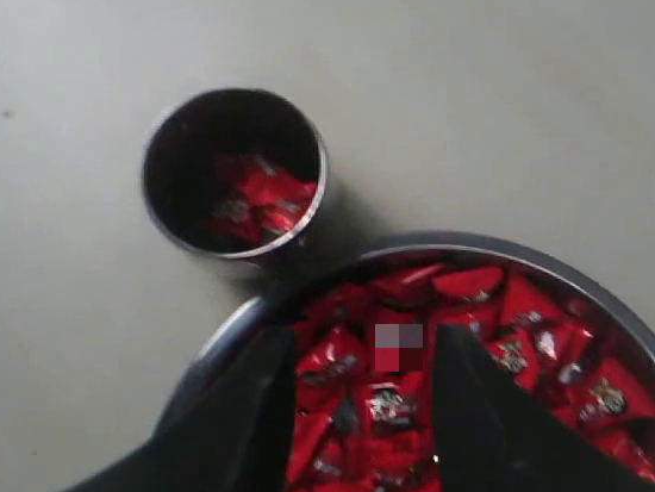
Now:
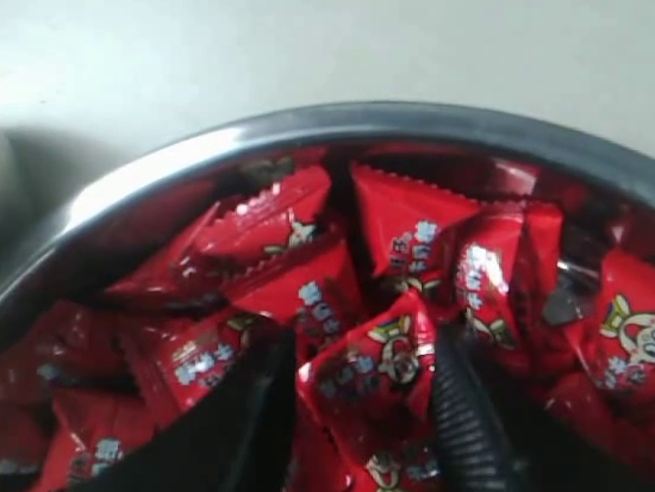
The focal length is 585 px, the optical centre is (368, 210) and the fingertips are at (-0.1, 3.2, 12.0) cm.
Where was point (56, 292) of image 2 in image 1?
[346, 278]
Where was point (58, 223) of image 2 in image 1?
[359, 252]
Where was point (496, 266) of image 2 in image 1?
[553, 343]
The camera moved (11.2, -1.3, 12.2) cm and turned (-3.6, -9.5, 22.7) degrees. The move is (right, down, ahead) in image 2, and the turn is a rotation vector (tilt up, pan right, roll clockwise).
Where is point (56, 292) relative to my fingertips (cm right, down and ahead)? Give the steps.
Match in image 1: (346, 278)
Lens distortion: small
Corrected for the turn = (346, 278) rotated by (3.6, 9.5, -22.7) degrees = (462, 227)
Shift in x = 462 − 56 = 406 px
Pixels from centre = 462 − 368 = 94 px
Depth = (focal length × move right − pixels from centre × move ahead) ÷ shift = (585 × 11.2 − 94 × 12.2) ÷ 406 = (6552 − 1146.8) ÷ 406 = 5405.2 ÷ 406 = 13.3 cm
Right of the camera = (x − centre x) × depth ÷ focal length = (56 − 368) × 13.3 ÷ 585 = -7.1 cm
Down from the camera = (y − centre y) × depth ÷ focal length = (292 − 210) × 13.3 ÷ 585 = 1.9 cm
Offset = (right, down, depth) − fingertips = (-7.1, 1.9, 13.3) − (-0.1, 3.2, 12.0) = (-7.0, -1.3, 1.3) cm
Between the fingers? no
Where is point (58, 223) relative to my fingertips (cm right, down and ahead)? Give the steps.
Match in image 1: (359, 252)
Lens distortion: small
Corrected for the turn = (359, 252) rotated by (3.6, 9.5, -22.7) degrees = (464, 197)
Shift in x = 464 − 58 = 406 px
Pixels from centre = 464 − 368 = 96 px
Depth = (focal length × move right − pixels from centre × move ahead) ÷ shift = (585 × 11.2 − 96 × 12.2) ÷ 406 = (6552 − 1171.2) ÷ 406 = 5380.8 ÷ 406 = 13.3 cm
Right of the camera = (x − centre x) × depth ÷ focal length = (58 − 368) × 13.3 ÷ 585 = -7.0 cm
Down from the camera = (y − centre y) × depth ÷ focal length = (223 − 210) × 13.3 ÷ 585 = 0.3 cm
Offset = (right, down, depth) − fingertips = (-7.0, 0.3, 13.3) − (-0.1, 3.2, 12.0) = (-6.9, -2.9, 1.3) cm
Between the fingers? no
